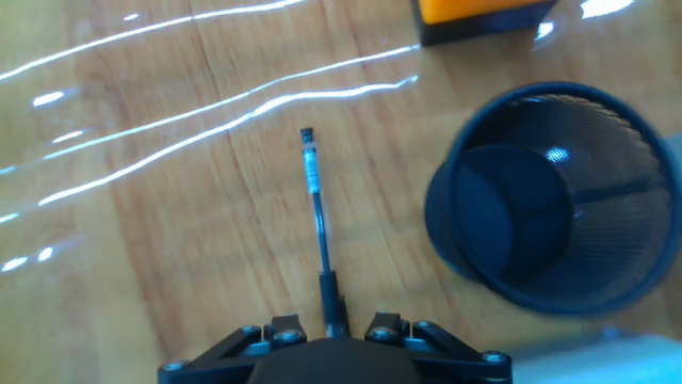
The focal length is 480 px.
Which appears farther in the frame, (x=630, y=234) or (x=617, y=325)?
(x=617, y=325)

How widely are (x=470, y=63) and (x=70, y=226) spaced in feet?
0.859

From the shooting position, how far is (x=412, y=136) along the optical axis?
0.289 m

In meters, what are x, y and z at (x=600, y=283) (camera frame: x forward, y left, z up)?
(0.198, -0.105, -0.039)

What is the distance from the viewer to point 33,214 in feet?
0.969

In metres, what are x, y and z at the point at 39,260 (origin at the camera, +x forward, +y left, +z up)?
(0.291, 0.183, -0.044)

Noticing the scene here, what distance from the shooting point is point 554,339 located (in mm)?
268

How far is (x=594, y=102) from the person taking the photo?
192 mm

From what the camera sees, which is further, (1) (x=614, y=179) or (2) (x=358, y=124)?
(2) (x=358, y=124)

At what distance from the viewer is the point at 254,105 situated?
0.976 ft

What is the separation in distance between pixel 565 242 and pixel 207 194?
0.208m

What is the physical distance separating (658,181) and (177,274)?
24.8 centimetres

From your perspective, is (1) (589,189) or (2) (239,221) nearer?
(1) (589,189)

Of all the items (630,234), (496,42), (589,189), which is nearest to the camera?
(630,234)

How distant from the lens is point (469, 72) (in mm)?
292

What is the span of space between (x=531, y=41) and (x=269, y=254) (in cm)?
20.3

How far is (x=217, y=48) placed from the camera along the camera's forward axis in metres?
0.303

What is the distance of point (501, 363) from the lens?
123mm

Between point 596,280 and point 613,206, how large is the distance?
39 millimetres

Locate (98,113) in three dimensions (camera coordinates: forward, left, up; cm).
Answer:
(30.2, 15.3, 4.6)

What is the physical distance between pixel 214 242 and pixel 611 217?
0.212 m

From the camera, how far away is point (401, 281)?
0.279m

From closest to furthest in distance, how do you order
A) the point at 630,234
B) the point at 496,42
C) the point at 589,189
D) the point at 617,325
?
the point at 630,234 < the point at 589,189 < the point at 617,325 < the point at 496,42
